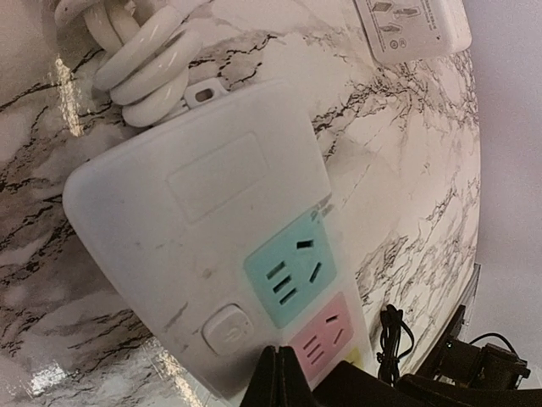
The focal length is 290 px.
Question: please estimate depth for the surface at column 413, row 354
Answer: Approx. 29.1 centimetres

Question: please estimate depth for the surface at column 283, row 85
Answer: Approx. 8.3 centimetres

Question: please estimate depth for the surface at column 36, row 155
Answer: Approx. 6.6 centimetres

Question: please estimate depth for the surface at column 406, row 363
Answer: Approx. 28.1 centimetres

